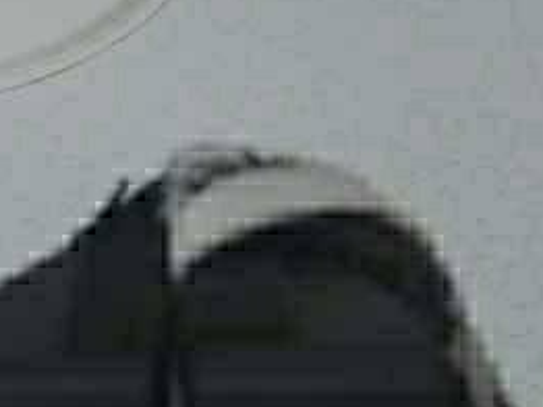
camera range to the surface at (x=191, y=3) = 855 millimetres.
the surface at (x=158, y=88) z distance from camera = 776 millimetres.
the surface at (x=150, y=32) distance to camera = 841 millimetres.
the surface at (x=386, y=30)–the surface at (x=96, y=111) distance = 175 millimetres.
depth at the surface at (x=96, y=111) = 780 millimetres.
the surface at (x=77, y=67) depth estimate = 833 millimetres.
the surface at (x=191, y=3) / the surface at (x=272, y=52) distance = 110 millimetres.
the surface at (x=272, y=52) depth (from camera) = 768 millimetres.
